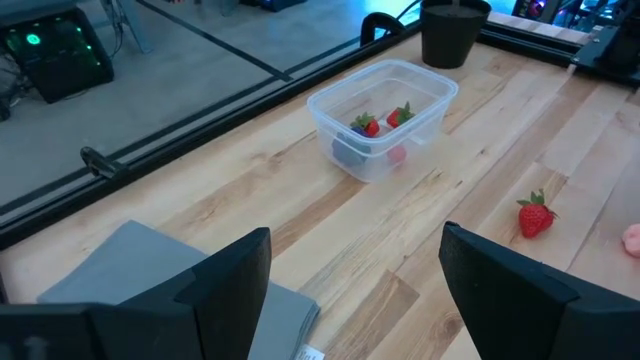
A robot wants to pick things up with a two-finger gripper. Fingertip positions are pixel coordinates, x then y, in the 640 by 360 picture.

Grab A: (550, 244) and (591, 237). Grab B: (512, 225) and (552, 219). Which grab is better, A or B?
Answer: B

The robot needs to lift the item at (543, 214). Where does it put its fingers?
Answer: [[518, 197], [543, 240]]

